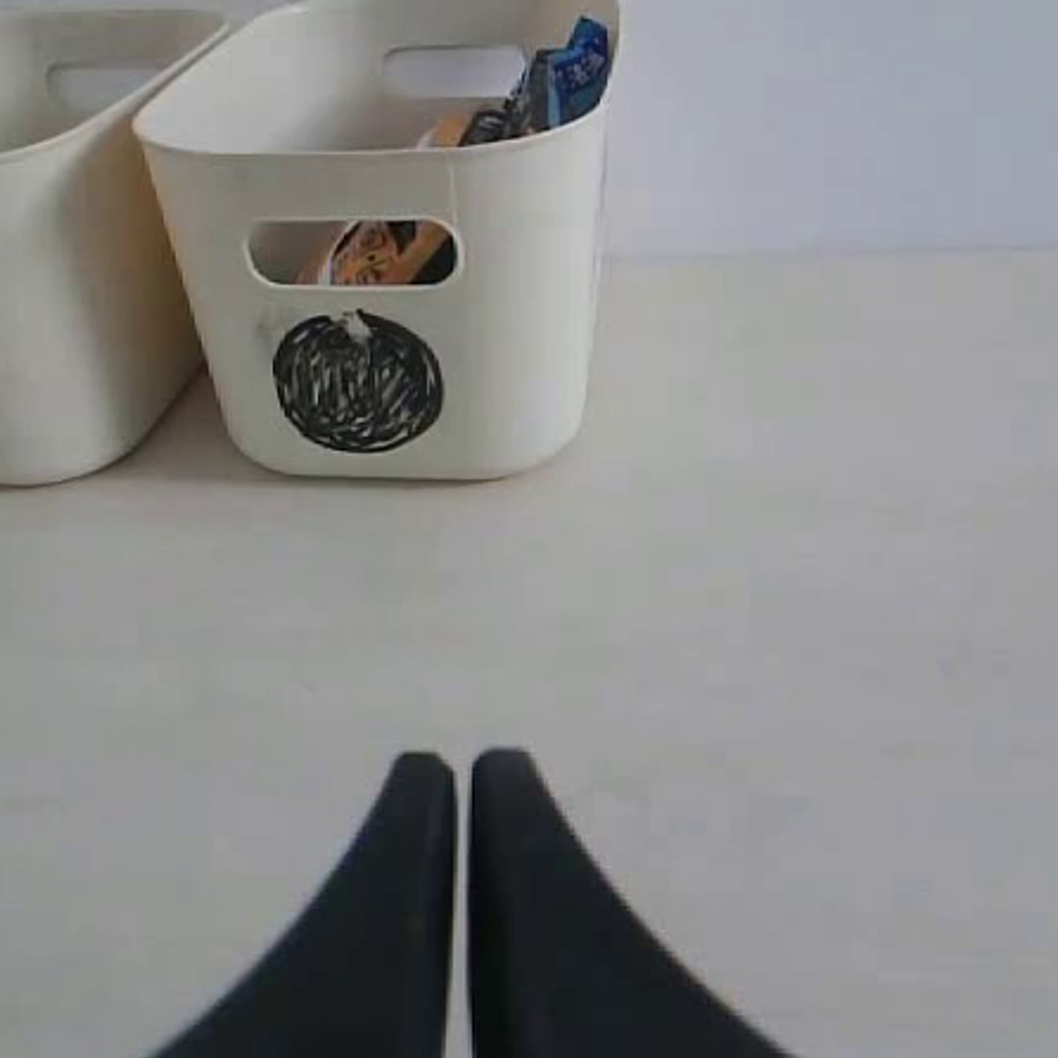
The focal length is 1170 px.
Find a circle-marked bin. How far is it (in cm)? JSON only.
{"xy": [285, 129], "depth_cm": 59.4}
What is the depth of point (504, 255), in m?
0.419
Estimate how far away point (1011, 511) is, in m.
0.444
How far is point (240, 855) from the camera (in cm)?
33.8
